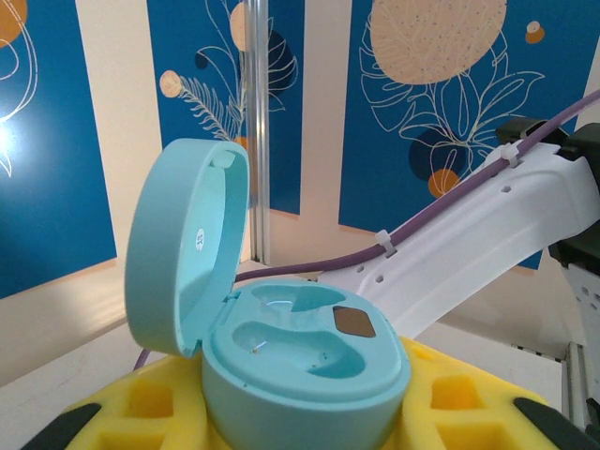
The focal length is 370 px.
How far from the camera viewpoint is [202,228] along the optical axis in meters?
0.089

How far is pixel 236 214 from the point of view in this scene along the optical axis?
10.2 centimetres

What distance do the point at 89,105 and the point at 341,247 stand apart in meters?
0.597

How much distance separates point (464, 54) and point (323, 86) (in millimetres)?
291

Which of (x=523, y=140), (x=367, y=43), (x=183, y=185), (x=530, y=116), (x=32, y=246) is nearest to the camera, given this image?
(x=183, y=185)

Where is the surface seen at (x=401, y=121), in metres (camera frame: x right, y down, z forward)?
(0.204, -0.208, 0.742)

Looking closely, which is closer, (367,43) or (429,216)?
(429,216)

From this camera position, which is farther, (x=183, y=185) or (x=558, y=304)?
(x=558, y=304)

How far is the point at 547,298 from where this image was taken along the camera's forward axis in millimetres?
679

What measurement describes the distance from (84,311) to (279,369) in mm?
723

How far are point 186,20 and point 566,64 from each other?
0.672 m

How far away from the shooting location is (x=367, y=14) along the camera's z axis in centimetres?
72.6

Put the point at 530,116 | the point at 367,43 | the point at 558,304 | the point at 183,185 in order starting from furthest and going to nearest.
the point at 367,43 > the point at 558,304 > the point at 530,116 > the point at 183,185

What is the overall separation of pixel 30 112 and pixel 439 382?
651mm

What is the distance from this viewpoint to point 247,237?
1.010 m

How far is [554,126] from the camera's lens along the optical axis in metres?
0.234

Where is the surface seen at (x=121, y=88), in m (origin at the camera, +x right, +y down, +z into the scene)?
(-0.310, -0.235, 0.633)

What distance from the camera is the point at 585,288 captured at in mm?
289

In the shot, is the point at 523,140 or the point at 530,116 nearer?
the point at 523,140

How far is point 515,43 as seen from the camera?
0.606 metres

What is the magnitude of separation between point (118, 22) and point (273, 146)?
0.427 m

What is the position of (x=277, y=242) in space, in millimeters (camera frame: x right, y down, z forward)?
(-62, 49, 1013)

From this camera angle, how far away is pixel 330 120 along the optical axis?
82.9 centimetres
